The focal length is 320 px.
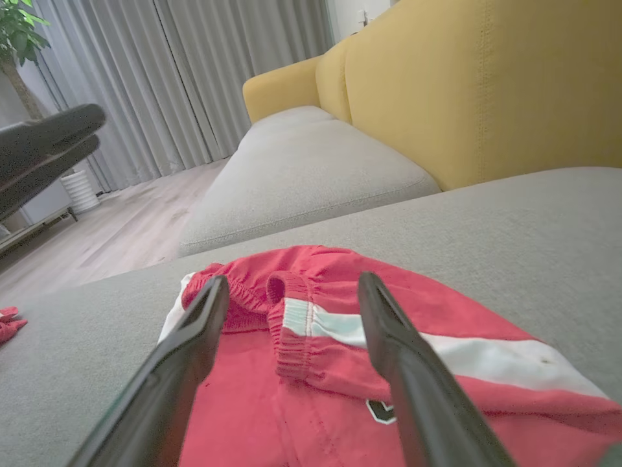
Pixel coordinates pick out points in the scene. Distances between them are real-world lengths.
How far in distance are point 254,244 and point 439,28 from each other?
0.496 m

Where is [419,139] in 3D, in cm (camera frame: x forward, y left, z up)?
(75.6, -24.3, 21.0)

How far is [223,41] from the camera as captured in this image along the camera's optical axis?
10.903 feet

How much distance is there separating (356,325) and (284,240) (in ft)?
0.827

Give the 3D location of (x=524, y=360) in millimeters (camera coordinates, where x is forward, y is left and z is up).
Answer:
(162, -108, -65)

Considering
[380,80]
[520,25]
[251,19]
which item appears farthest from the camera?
[251,19]

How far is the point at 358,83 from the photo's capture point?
4.207 ft

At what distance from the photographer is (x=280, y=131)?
5.024 ft

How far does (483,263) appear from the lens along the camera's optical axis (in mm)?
277

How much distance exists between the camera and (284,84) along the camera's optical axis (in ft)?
8.865

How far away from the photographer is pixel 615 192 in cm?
35.0

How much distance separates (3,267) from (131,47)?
2.454 metres

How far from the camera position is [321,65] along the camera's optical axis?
7.296 feet

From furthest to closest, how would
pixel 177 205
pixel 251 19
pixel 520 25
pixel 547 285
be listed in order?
pixel 251 19 > pixel 177 205 > pixel 520 25 > pixel 547 285

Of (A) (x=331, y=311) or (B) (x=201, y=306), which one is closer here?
(B) (x=201, y=306)

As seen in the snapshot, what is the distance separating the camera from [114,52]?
3.232m

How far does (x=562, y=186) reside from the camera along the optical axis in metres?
0.390

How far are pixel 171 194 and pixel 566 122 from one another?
2.694 m

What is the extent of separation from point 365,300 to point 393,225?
0.299 meters

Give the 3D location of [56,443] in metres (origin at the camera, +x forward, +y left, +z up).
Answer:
(0.200, 0.183, -0.150)

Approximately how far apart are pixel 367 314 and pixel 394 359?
1.8cm

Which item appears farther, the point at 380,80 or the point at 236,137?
the point at 236,137
